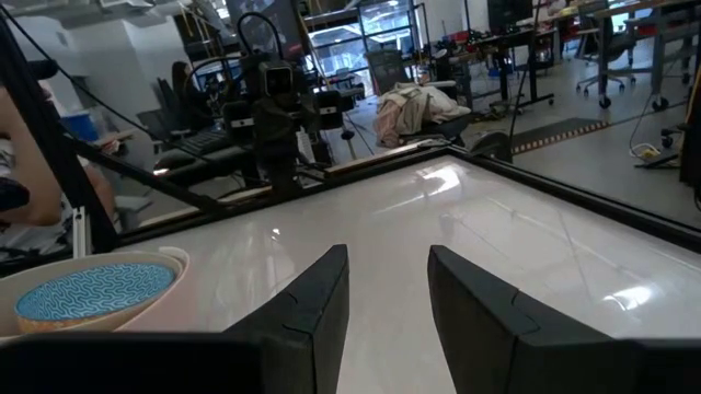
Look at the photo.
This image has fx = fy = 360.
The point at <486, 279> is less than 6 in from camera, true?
Yes.

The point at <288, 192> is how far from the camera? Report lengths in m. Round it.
About 0.74 m.

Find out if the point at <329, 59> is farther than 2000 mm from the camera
Yes.

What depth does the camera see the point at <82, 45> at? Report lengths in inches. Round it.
About 150 in.

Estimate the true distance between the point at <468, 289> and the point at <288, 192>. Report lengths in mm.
About 687 mm.

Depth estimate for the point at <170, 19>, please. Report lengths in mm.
About 4107 mm.

